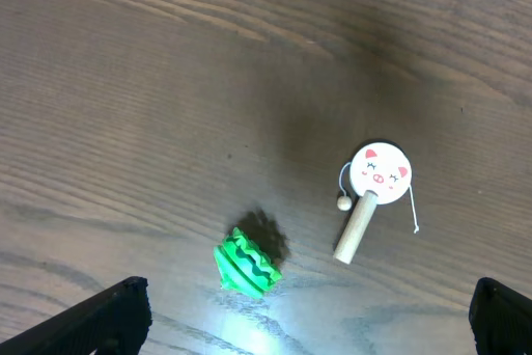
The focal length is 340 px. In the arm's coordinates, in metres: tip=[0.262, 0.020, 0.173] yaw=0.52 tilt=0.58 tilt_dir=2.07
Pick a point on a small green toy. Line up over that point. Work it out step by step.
Small green toy: at (248, 271)
Going straight down, the gripper lands at: (300, 245)
Gap right in the image ≈ -0.036 m
Gap up in the image ≈ -0.014 m
Image right, in the arm's axes = (cos(yaw), sin(yaw)) = (cos(0.52), sin(0.52)) = (0.868, 0.497)
Image up, in the arm's axes = (-sin(yaw), cos(yaw)) = (-0.497, 0.868)
Move = gap right × image right + gap up × image up = -0.036 × (0.868, 0.497) + (-0.014) × (-0.497, 0.868) = (-0.024, -0.030) m
Target = tip + move = (0.262, 0.020) + (-0.024, -0.030) = (0.238, -0.010) m
Length of the move = √((-0.024)² + (-0.030)²) = 0.038 m
Lined up already (within 0.02 m)? 0.038 ≥ 0.02, so no
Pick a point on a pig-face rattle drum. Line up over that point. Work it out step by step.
Pig-face rattle drum: at (380, 166)
Going straight down, the gripper lands at: (300, 245)
Gap right in the image ≈ 0.065 m
Gap up in the image ≈ 0.064 m
Image right, in the arm's axes = (cos(yaw), sin(yaw)) = (cos(0.52), sin(0.52)) = (0.868, 0.497)
Image up, in the arm's axes = (-sin(yaw), cos(yaw)) = (-0.497, 0.868)
Move = gap right × image right + gap up × image up = 0.065 × (0.868, 0.497) + 0.064 × (-0.497, 0.868) = (0.025, 0.088) m
Target = tip + move = (0.262, 0.020) + (0.025, 0.088) = (0.287, 0.108) m
Length of the move = √(0.025² + 0.088²) = 0.091 m
Lined up already (within 0.02 m)? 0.091 ≥ 0.02, so no
